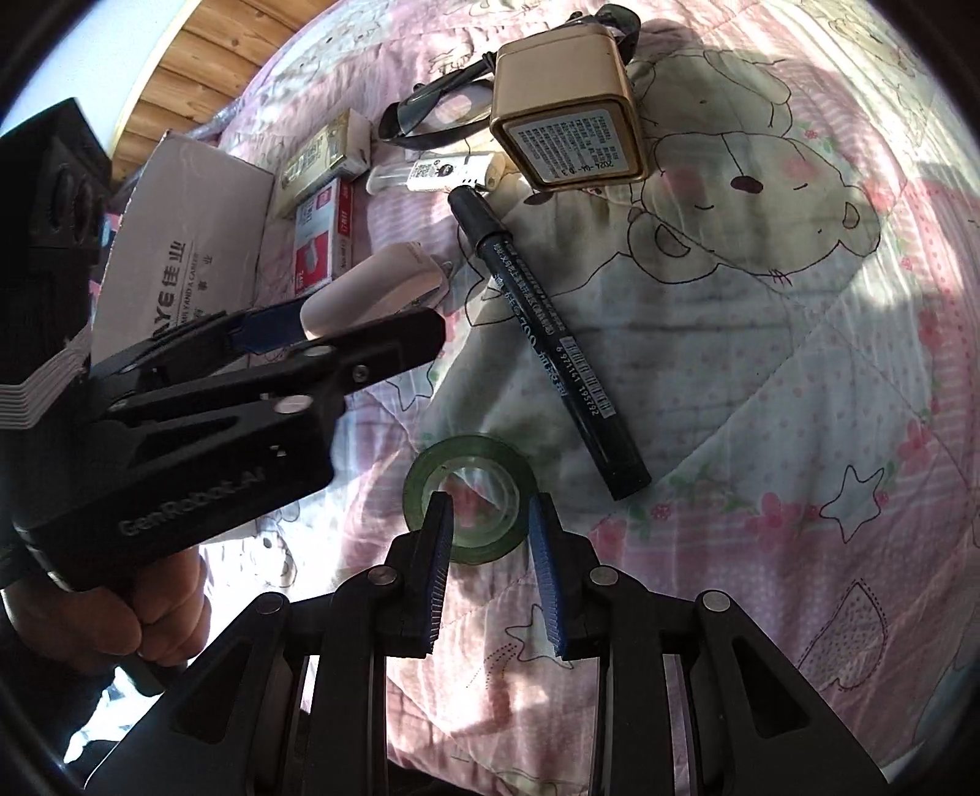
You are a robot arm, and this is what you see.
How wide should I open the fingers to get around the black marker? Answer in m. Answer: approximately 0.013m
Of the green tape roll and the pink bear quilt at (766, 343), which one is farther from the camera? Answer: the green tape roll
Depth of the black marker from the viewer? Answer in m. Answer: approximately 0.121m
Looking at this photo, what's the depth of the gold tin? Answer in m. Answer: approximately 0.087m
